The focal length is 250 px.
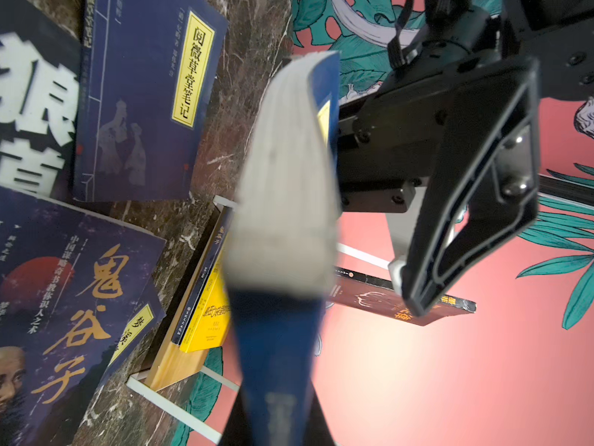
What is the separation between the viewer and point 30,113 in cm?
13.7

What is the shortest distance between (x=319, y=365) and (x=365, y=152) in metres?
0.619

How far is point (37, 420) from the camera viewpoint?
0.167m

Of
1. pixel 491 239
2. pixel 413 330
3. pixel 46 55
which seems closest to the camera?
pixel 491 239

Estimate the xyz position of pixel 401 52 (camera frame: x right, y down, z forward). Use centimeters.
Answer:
(6.4, -9.9, 16.7)

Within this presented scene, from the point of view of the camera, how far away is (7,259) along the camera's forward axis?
129 mm

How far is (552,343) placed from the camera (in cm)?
67.9

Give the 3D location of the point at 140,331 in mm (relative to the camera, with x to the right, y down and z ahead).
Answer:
(-195, 126, 289)

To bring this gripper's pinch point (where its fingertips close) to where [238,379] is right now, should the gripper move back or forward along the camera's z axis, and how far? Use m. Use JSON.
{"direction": "back", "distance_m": 0.037}

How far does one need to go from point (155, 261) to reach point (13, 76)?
0.151 metres

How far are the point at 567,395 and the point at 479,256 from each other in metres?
0.858

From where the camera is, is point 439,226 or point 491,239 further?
point 491,239

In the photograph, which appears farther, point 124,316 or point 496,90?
point 124,316

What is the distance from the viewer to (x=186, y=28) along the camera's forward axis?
229 mm

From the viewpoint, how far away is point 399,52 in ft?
0.546

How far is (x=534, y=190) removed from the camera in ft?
0.369

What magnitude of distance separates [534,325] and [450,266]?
828 millimetres

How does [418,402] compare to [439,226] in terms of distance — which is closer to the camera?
[439,226]

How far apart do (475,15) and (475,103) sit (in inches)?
4.63

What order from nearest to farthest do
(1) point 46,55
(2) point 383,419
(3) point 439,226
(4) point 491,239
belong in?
(3) point 439,226 < (4) point 491,239 < (1) point 46,55 < (2) point 383,419

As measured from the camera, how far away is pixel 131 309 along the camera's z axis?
0.219m

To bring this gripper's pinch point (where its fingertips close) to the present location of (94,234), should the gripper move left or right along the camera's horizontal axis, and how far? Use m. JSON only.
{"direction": "left", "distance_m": 0.139}

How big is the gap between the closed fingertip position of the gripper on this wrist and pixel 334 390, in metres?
0.646

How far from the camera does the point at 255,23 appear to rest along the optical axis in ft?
1.282

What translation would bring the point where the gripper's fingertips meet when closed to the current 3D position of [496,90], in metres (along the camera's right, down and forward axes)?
(0.080, -0.097, 0.005)

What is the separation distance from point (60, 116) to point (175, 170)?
0.114 m

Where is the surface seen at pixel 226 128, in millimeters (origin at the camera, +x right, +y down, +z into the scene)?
(-115, -141, 396)
